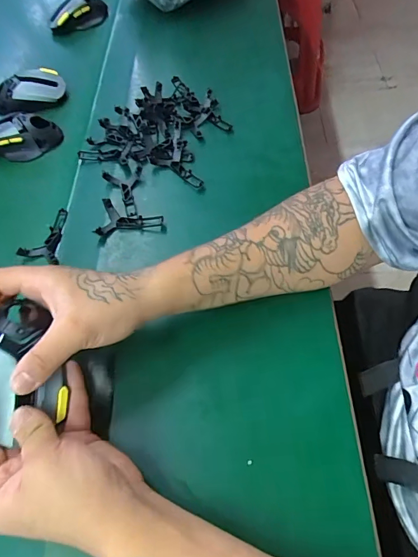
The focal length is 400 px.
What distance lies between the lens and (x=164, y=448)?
33.4cm

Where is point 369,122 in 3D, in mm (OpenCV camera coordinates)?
(618, -602, 1520)

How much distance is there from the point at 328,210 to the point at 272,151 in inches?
7.22

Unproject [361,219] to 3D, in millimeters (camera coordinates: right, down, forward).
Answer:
(140, -55, 366)

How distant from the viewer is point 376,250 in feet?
1.25

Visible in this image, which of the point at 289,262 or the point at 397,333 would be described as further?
the point at 397,333

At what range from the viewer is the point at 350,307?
0.55 m

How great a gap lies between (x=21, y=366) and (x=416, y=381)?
325mm

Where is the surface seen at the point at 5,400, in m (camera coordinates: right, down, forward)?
(-0.150, 0.090, 0.290)

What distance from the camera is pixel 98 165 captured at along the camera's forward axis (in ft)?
1.65

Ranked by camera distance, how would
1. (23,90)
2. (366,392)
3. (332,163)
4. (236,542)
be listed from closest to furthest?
(236,542) → (366,392) → (23,90) → (332,163)

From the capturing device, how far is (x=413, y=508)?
1.143 feet

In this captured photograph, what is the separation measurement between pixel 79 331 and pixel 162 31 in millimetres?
622

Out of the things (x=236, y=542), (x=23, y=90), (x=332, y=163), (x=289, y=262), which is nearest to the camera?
(x=236, y=542)

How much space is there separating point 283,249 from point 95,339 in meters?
0.18

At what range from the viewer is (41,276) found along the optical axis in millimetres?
309

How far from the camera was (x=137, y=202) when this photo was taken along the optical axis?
1.591ft

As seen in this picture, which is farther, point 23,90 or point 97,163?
point 23,90

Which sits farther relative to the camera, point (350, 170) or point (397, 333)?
point (397, 333)

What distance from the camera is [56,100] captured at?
577 mm

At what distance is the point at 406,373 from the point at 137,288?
0.828 ft

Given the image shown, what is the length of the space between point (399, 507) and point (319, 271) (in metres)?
0.22

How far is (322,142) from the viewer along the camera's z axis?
1.50 m
